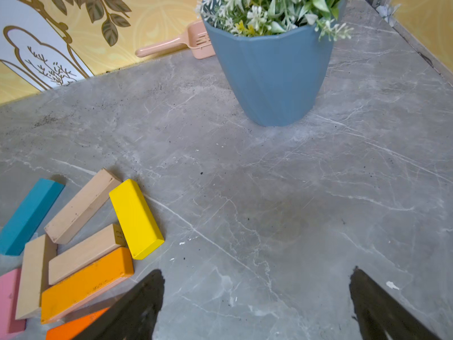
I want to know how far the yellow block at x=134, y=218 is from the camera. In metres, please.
0.221 metres

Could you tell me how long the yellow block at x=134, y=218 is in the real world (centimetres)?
9.2 centimetres

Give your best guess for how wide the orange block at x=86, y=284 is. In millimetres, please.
33 millimetres

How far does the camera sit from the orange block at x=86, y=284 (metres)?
0.200 metres

